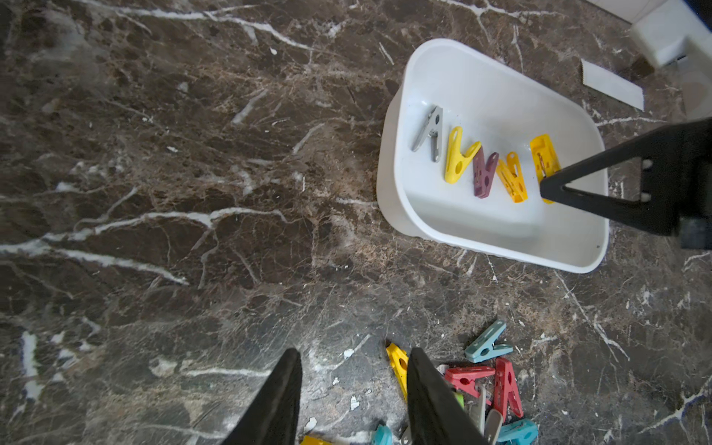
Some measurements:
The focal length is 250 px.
Q: Find the gripper displacement, left-right and up-down in the camera view, that aligns it with the yellow clothespin @ 545,156. Answer in a sentence.
A: That's 169 mm right and 38 mm up.
Q: How far forward must the end effector still travel before its fingertips draw level with the purple pin? Tell me briefly.
A: 204 mm from the fingertips.
Q: gripper has to go left to reach the purple pin? Write 1 for yes and 0 for no.
A: 0
Q: What's the distance to the yellow clothespin @ 545,156 from the camera position? Tell me briefly.
A: Maybe 217 mm.
